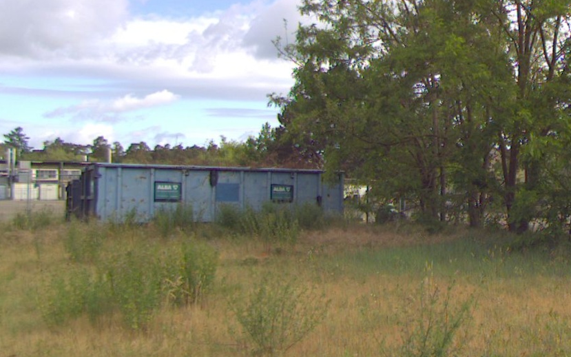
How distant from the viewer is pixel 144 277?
7740 mm

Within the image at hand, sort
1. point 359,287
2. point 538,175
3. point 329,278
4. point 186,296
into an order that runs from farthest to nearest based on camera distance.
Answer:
point 538,175 > point 329,278 > point 359,287 > point 186,296

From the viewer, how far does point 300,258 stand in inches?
492

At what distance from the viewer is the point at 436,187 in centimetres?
1531

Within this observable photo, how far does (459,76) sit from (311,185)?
29.7ft

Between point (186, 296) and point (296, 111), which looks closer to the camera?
point (186, 296)

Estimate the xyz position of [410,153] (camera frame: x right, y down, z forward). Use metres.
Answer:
(3.32, -0.65, 17.86)

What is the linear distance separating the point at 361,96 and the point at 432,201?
3.32 metres

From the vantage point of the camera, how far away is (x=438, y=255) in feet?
38.3

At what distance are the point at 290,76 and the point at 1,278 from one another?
6.81 meters

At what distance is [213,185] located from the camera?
18526 millimetres

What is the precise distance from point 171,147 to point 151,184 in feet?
7.06

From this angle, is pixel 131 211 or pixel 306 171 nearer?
pixel 131 211

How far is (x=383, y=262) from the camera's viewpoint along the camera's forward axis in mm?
11151

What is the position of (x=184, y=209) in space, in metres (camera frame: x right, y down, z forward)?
(-2.28, 0.70, 16.98)

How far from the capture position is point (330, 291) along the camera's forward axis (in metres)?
8.97

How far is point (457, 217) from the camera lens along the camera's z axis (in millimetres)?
14255

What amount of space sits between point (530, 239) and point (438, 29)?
414 centimetres

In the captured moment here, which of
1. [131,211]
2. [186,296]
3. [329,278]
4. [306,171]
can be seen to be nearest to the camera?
[186,296]

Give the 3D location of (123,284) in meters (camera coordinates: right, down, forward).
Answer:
(-1.60, 1.05, 7.51)

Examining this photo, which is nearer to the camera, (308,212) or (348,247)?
(348,247)

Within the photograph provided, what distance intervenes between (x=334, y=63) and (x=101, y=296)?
8.81 meters

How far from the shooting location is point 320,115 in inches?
582
